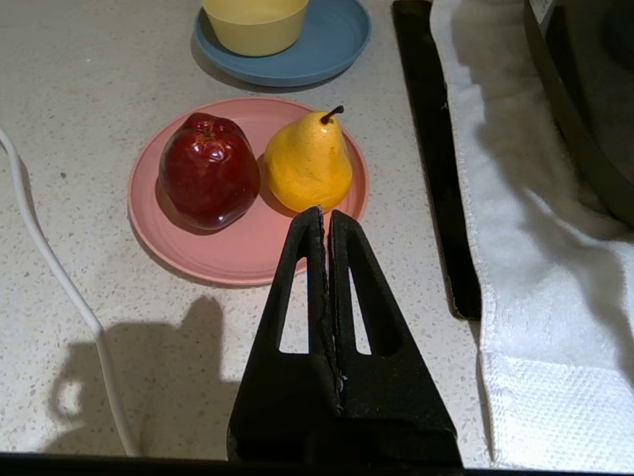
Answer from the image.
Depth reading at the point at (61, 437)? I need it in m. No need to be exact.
0.26 m

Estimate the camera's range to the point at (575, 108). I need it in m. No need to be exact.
0.37 m

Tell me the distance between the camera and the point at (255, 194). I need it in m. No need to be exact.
0.33 m

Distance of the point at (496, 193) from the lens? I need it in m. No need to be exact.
0.40 m

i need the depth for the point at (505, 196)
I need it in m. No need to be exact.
0.40 m

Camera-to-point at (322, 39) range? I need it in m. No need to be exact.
0.51 m

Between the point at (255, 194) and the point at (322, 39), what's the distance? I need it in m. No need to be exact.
0.27 m

